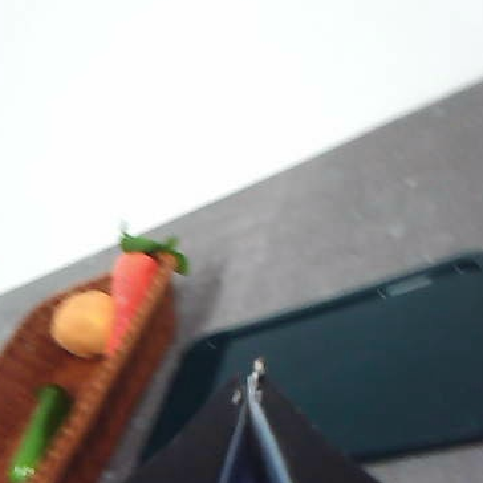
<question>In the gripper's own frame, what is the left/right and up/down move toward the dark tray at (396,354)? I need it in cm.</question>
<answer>10 centimeters to the right, 12 centimeters down</answer>
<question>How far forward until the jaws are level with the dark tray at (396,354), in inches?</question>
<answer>Approx. 9 inches</answer>
